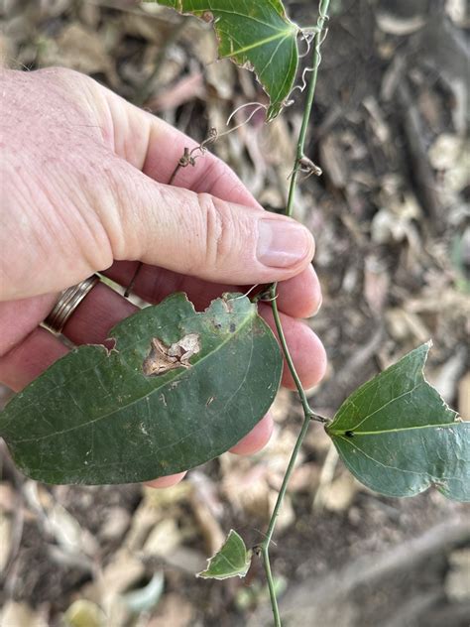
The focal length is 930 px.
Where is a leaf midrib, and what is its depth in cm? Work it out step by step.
Pixel: (140, 397)
Edge pixels: (11, 442), (255, 315)
Apparent size = √((255 - 11)² + (442 - 315)²) = 275 px
True size ≈ 6.5 cm
Distance from the camera = focal length × true size / apparent size = 930 × 6.5 / 275 = 22.0 cm
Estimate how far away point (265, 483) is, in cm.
35.0
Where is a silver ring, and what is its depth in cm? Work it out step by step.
Pixel: (68, 304)
Edge pixels: (48, 327), (94, 274)
Apparent size = √((94 - 48)² + (327 - 274)²) = 70 px
True size ≈ 2.0 cm
Distance from the camera = focal length × true size / apparent size = 930 × 2.0 / 70 = 26.6 cm
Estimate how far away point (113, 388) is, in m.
0.218
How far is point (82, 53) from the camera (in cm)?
33.3
